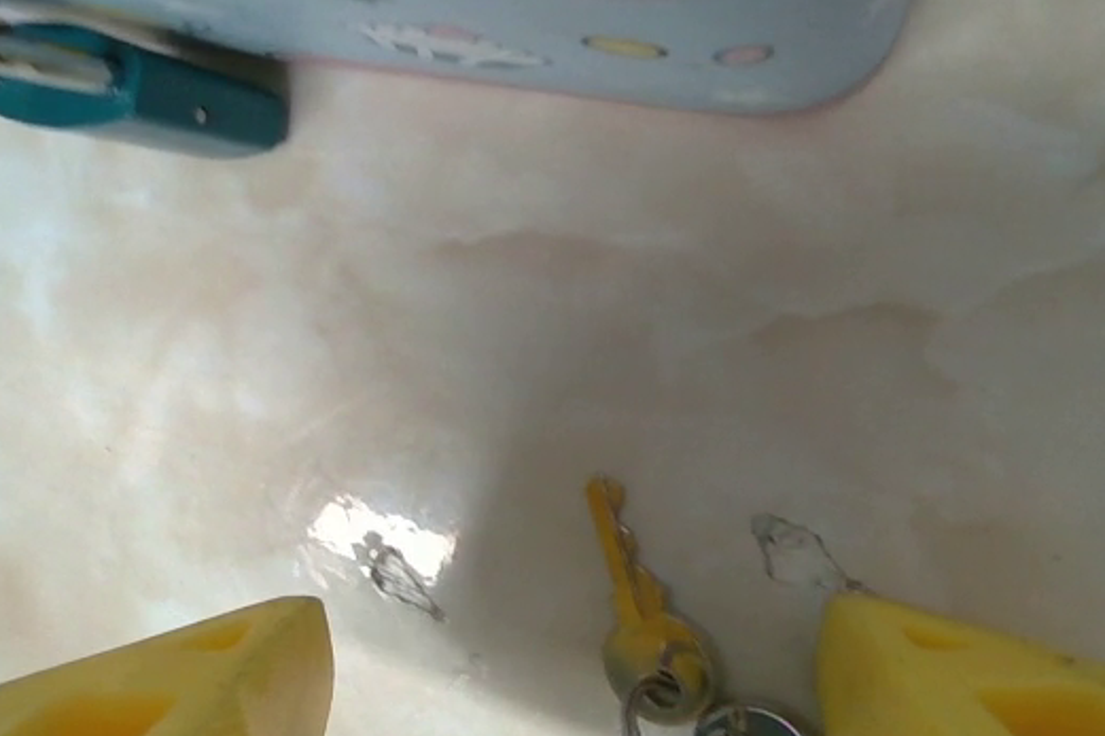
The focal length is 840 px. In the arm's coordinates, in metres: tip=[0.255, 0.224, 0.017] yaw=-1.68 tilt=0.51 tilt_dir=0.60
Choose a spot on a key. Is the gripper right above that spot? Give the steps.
Key: at (652, 643)
Going straight down, the gripper lands at: (599, 608)
Offset right in the picture ≈ 0.007 m
Offset up in the picture ≈ -0.003 m
Picture right, in the arm's axes = (cos(yaw), sin(yaw)) = (cos(-1.68), sin(-1.68)) = (-0.109, -0.994)
Picture up, in the arm's axes = (-sin(yaw), cos(yaw)) = (0.994, -0.109)
Move = offset right × picture right + offset up × picture up = 0.007 × (-0.109, -0.994) + (-0.003) × (0.994, -0.109) = (-0.004, -0.007) m
Target = tip + move = (0.255, 0.224) + (-0.004, -0.007) = (0.251, 0.217) m
Distance to move = √((-0.004)² + (-0.007)²) = 0.008 m
Lined up (within 0.02 m)? 0.008 < 0.02, so yes
